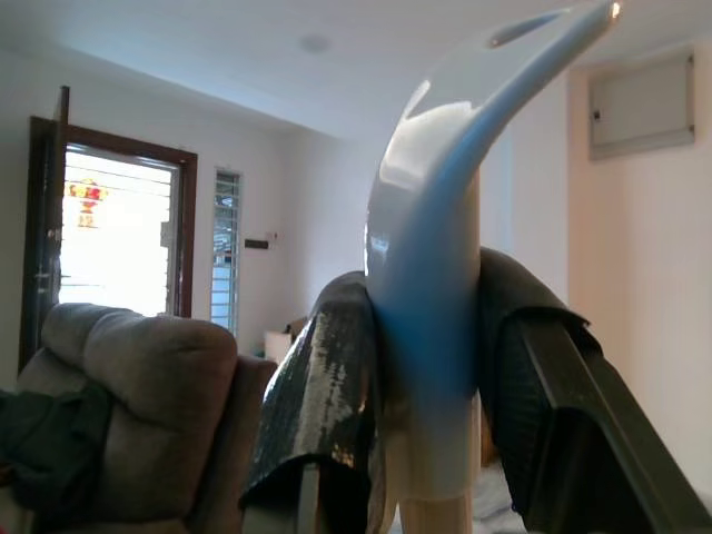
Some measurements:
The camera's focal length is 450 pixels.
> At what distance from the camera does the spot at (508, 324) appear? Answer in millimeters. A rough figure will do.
68 mm
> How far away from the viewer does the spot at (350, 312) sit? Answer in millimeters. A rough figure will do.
71 mm
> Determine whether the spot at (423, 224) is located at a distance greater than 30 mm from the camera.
yes
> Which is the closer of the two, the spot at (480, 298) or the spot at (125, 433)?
the spot at (480, 298)
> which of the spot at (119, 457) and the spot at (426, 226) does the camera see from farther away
the spot at (119, 457)
